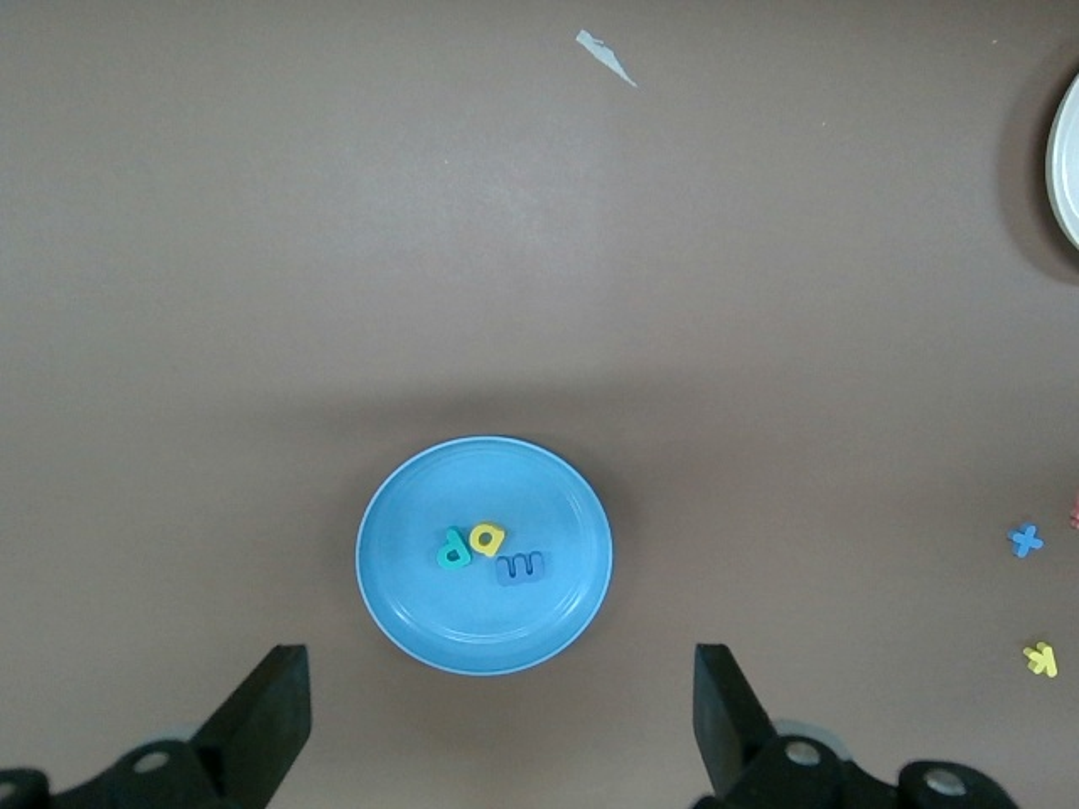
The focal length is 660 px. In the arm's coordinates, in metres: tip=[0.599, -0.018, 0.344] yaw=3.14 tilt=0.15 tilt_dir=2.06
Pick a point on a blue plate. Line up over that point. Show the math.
Blue plate: at (481, 605)
Where the gripper would land: (499, 394)
Error right in the image ≈ -0.021 m
Error up in the image ≈ -0.172 m
Image right, in the arm's axes = (cos(yaw), sin(yaw)) = (cos(3.14), sin(3.14)) = (-1.000, 0.002)
Image up, in the arm's axes = (-sin(yaw), cos(yaw)) = (-0.002, -1.000)
Move = error right × image right + error up × image up = -0.021 × (-1.000, 0.002) + (-0.172) × (-0.002, -1.000) = (0.021, 0.172) m
Goal = tip + move = (0.599, -0.018) + (0.021, 0.172) = (0.620, 0.154) m
Distance to move = √(0.021² + 0.172²) = 0.173 m
Lined up before moving (within 0.02 m)? 0.173 ≥ 0.02, so no
